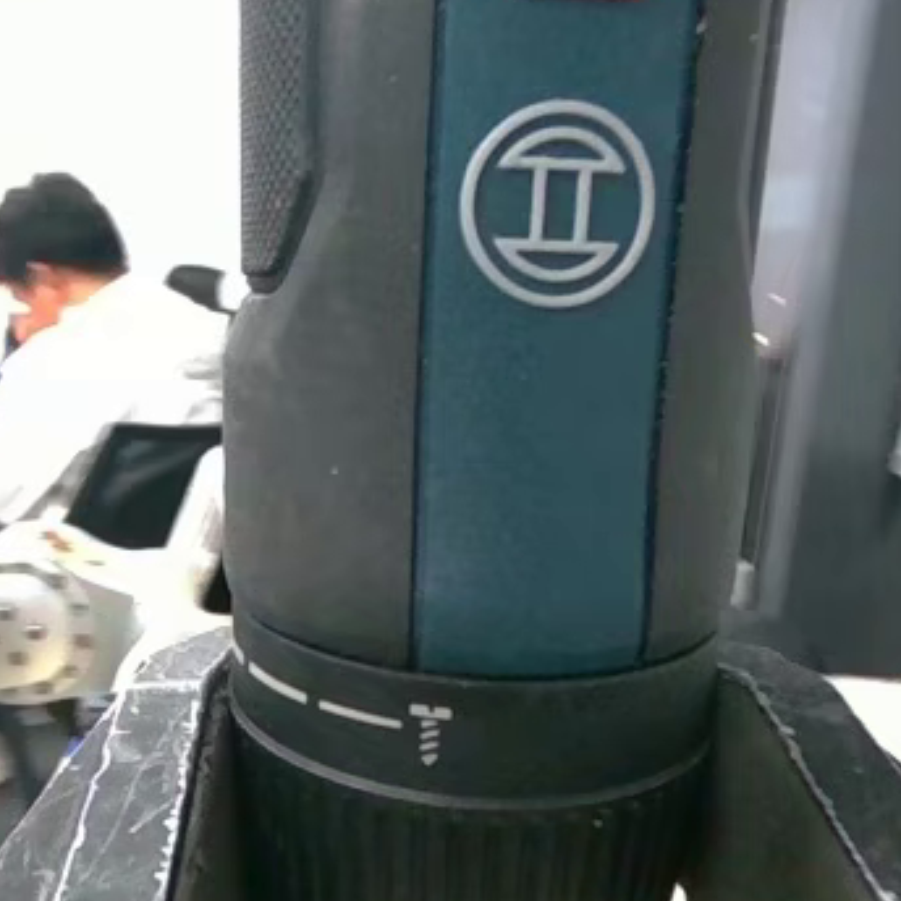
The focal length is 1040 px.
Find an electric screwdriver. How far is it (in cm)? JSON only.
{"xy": [491, 357], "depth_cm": 6.5}
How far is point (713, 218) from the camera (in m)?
0.07
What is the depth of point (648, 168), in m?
0.06
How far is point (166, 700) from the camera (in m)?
0.08
